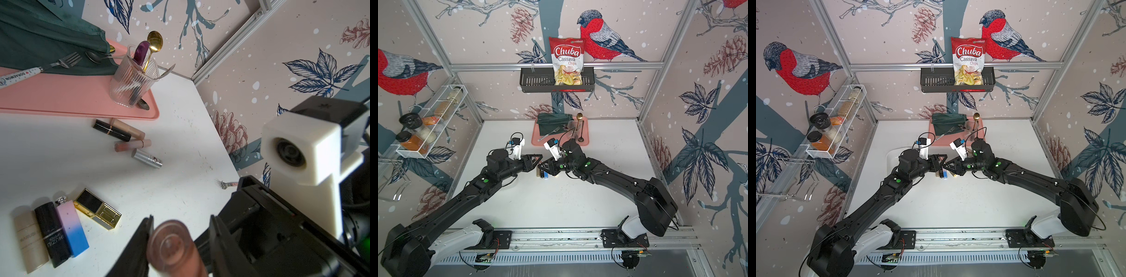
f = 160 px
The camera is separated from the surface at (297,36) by 59.8 cm.
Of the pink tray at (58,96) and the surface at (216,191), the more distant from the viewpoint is the surface at (216,191).
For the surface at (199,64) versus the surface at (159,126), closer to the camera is the surface at (159,126).
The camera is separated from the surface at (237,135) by 77.4 cm.
